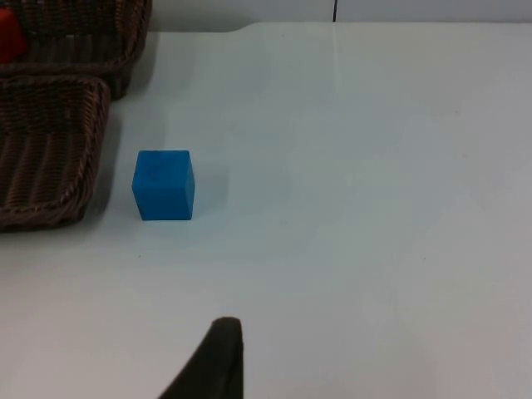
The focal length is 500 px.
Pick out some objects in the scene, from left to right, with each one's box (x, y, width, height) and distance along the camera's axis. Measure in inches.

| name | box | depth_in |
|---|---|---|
| brown wicker basket | [0, 76, 111, 155] | 22.2 |
| brown wicker basket | [0, 0, 152, 99] | 26.8 |
| blue cube | [132, 150, 63, 70] | 18.2 |

